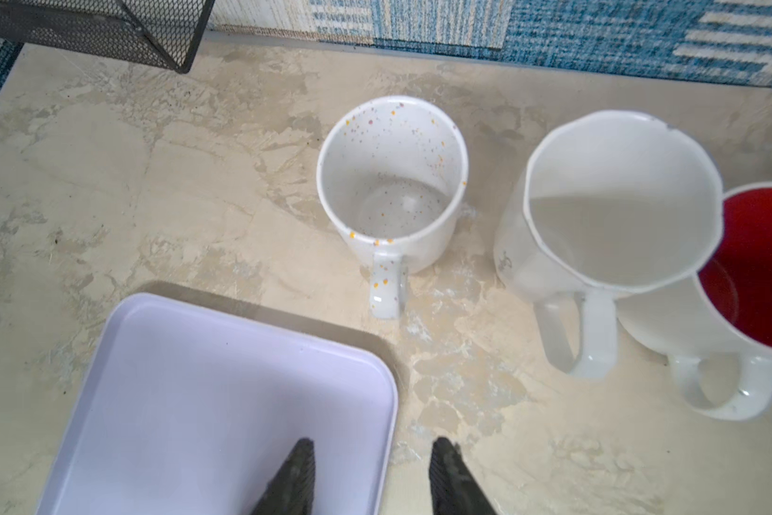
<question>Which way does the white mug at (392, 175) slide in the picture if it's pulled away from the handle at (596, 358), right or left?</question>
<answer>left</answer>
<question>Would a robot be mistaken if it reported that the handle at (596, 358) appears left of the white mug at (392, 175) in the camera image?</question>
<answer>yes</answer>
